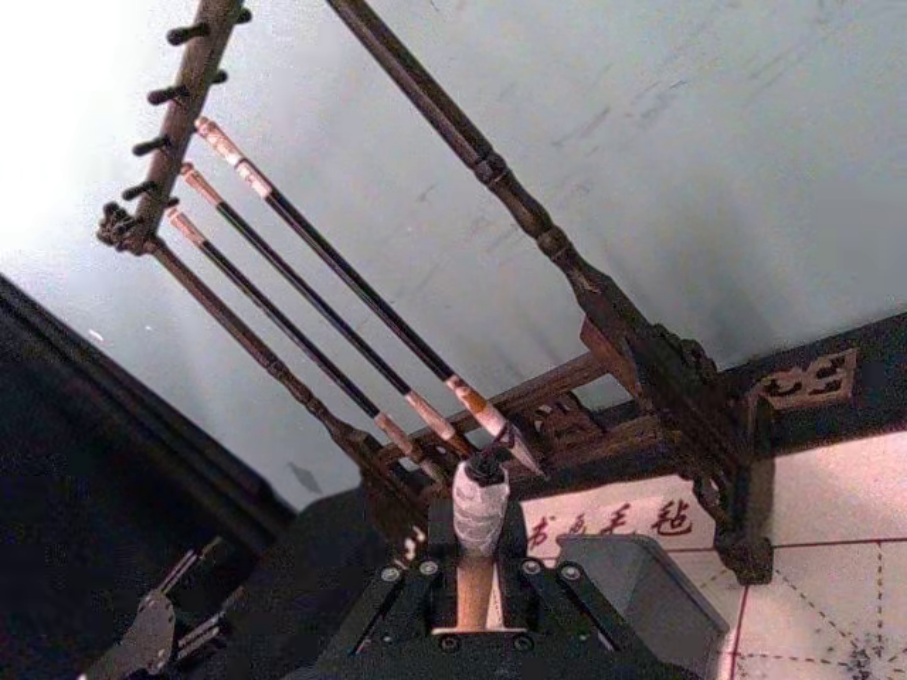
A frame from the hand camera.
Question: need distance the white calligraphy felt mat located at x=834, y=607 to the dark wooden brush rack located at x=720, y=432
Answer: About 79 mm.

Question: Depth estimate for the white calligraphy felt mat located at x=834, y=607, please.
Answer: About 209 mm.

